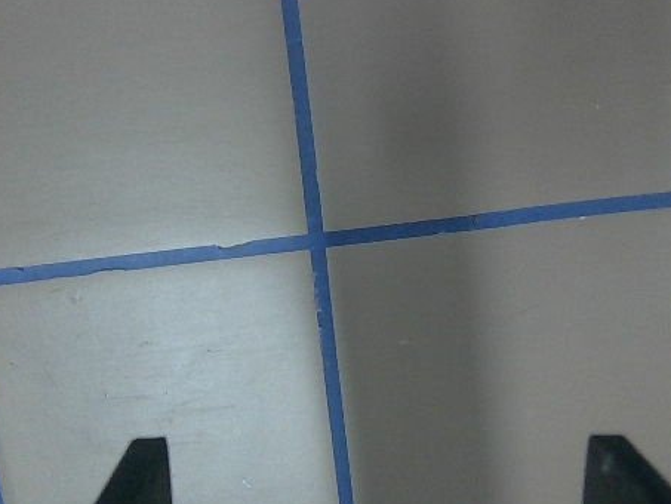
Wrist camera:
Q: At what distance from the camera does the point at (205, 300) appear in m? Digits only.
A: 0.44
Q: Estimate how far from the lens the point at (147, 60) is. Answer in m. Digits only.
A: 0.41
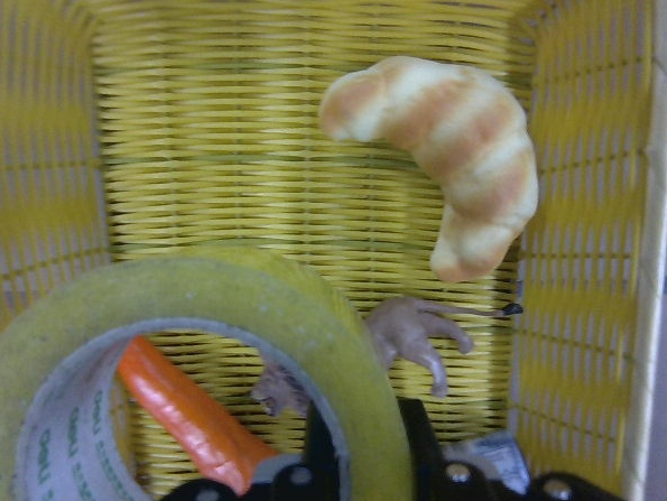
Q: At what distance from the camera does the point at (128, 30) appear in m? Digits only.
A: 0.24
Q: Estimate how far from the lens the point at (216, 83) is. Answer in m. Digits only.
A: 0.25
